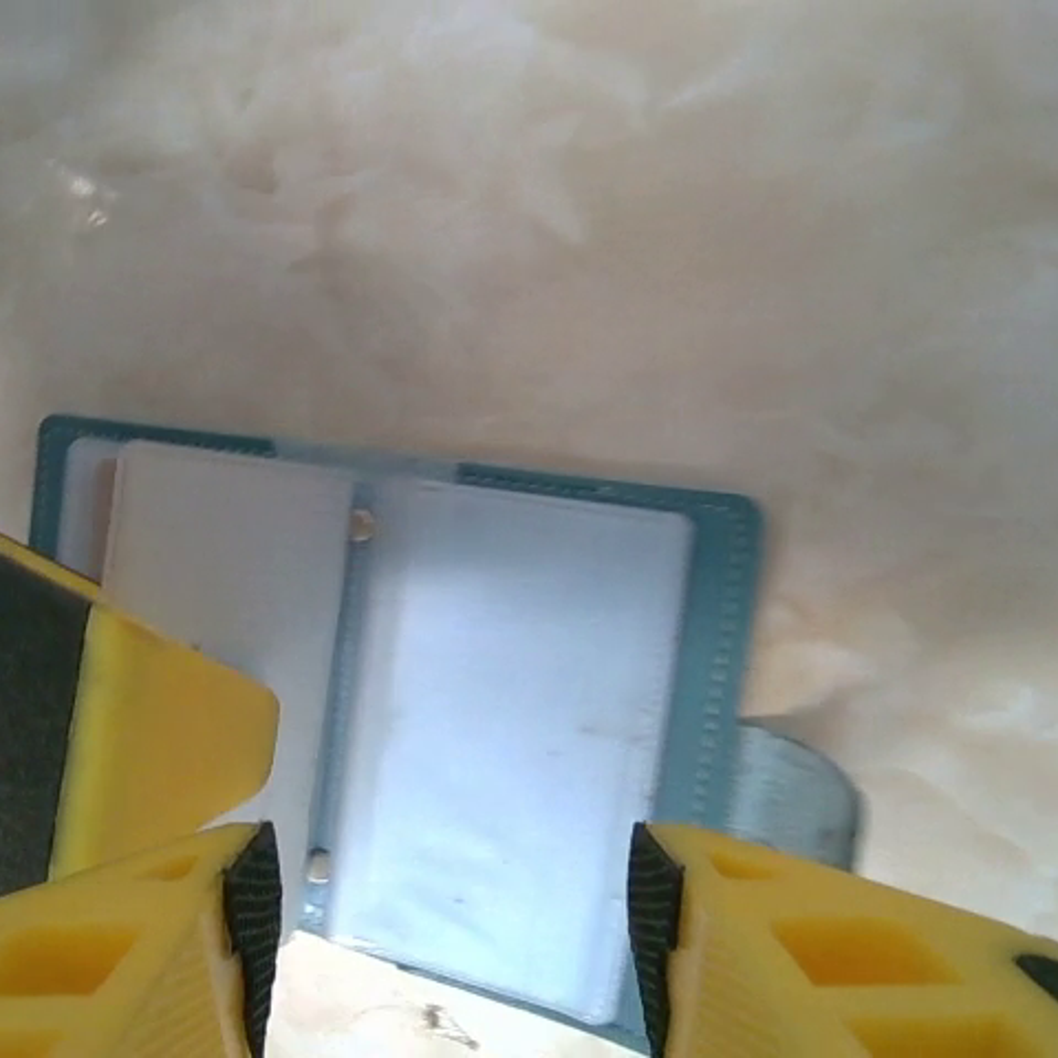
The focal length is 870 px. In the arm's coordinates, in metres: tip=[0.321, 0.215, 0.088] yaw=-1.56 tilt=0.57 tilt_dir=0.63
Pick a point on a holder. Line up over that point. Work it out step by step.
Holder: pixel (728, 664)
Spot straight below the gripper: (586, 731)
Error right in the picture ~ 0.025 m
Error up in the picture ~ 0.013 m
Picture right, in the arm's axes = (cos(yaw), sin(yaw)) = (cos(-1.56), sin(-1.56)) = (0.011, -1.000)
Picture up, in the arm's axes = (-sin(yaw), cos(yaw)) = (1.000, 0.011)
Move = error right * picture right + error up * picture up = 0.025 * (0.011, -1.000) + 0.013 * (1.000, 0.011) = (0.013, -0.025) m
New position = tip + move = (0.321, 0.215) + (0.013, -0.025) = (0.334, 0.190) m
Distance to move = sqrt(0.013**2 + (-0.025)**2) = 0.028 m
Lined up already (within 0.02 m)? 0.028 >= 0.02, so no
